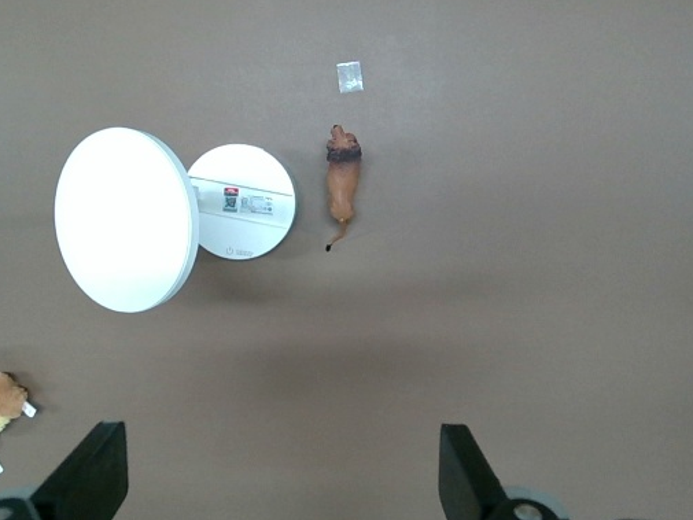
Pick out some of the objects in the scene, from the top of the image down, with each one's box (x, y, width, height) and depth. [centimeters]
1. small silver square: [336, 62, 28, 31], 54.8 cm
2. brown animal figurine: [325, 125, 37, 126], 49.0 cm
3. round white lamp: [55, 128, 240, 185], 32.9 cm

